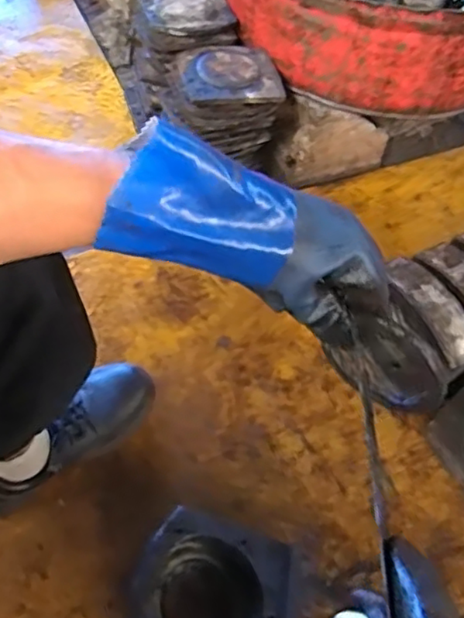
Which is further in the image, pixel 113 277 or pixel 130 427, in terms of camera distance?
pixel 113 277

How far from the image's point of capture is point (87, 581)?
0.804m

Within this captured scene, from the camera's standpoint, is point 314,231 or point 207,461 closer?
point 314,231

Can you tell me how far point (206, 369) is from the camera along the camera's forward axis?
96.3 cm

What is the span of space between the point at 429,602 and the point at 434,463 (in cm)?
66.8

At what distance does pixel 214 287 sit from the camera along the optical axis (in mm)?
1037

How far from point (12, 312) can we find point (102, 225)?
0.125 m

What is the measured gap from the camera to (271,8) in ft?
3.120

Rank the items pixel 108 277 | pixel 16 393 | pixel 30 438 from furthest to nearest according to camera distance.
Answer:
pixel 108 277, pixel 30 438, pixel 16 393

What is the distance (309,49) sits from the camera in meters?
0.954

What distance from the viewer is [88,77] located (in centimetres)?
128.8

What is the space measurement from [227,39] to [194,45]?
0.069 meters

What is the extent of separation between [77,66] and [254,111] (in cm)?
56.5

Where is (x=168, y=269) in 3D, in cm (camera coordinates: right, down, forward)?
(-11.0, -7.0, 104.0)

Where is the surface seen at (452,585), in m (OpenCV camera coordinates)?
(0.262, 0.328, 0.881)

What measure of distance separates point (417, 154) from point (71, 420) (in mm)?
891

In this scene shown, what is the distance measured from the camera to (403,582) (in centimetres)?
32.5

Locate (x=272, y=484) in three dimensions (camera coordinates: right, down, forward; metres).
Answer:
(0.048, 0.229, 0.903)

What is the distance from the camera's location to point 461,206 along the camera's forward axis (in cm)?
122.1

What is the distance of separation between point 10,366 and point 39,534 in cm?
40.7

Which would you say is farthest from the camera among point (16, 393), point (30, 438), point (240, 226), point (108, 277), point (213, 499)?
point (108, 277)

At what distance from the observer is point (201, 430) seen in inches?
36.01

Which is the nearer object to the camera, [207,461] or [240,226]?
[240,226]
